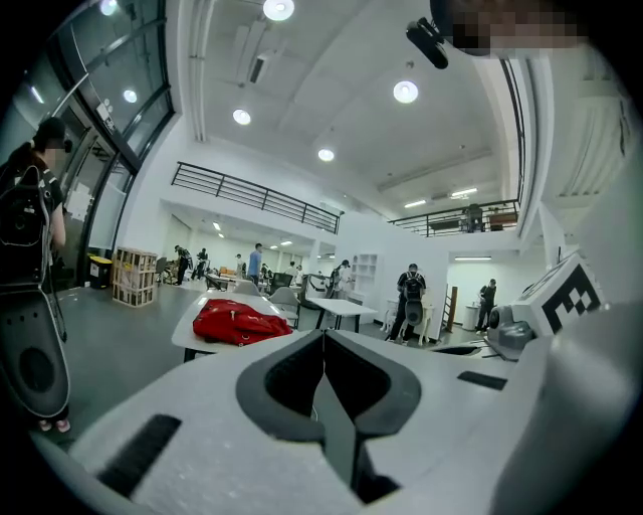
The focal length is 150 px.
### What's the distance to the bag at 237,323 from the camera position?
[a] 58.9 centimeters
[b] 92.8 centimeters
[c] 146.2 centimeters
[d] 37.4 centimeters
[a] 58.9 centimeters

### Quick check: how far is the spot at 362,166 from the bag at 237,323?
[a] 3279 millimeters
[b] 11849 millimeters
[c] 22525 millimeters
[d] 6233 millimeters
[d] 6233 millimeters

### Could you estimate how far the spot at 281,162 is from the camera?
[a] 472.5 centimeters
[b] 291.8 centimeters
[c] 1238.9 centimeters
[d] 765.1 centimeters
[a] 472.5 centimeters

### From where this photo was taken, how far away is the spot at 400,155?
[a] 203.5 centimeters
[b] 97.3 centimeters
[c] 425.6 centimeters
[c] 425.6 centimeters

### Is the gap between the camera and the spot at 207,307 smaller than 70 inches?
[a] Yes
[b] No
[a] Yes

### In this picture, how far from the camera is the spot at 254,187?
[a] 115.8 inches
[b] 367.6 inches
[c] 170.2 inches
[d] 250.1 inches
[c] 170.2 inches

